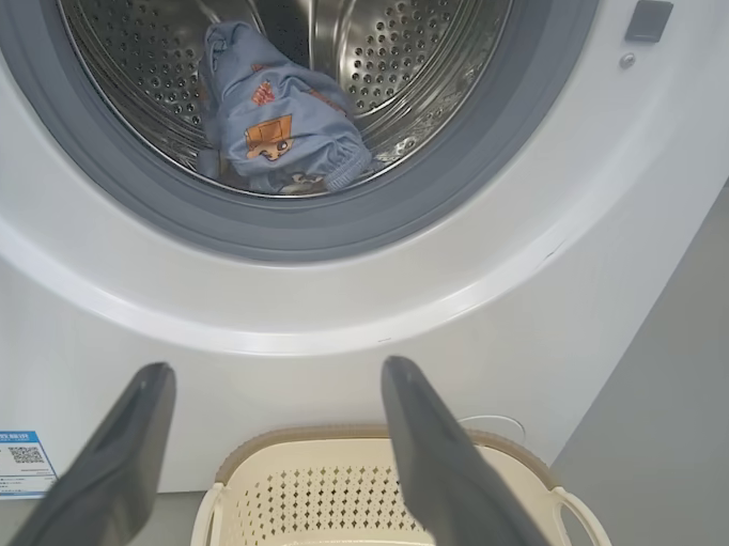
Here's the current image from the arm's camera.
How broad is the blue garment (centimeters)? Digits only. 14.5
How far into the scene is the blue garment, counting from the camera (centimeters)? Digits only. 38.0
